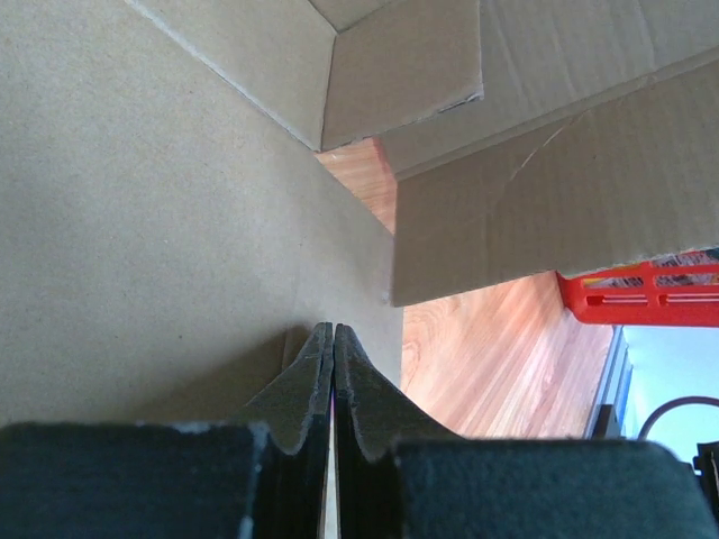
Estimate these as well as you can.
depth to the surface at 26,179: 9.1 centimeters.
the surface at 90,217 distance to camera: 10.0 centimeters.
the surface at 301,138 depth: 15.9 centimeters.
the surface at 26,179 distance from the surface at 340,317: 10.0 centimeters.
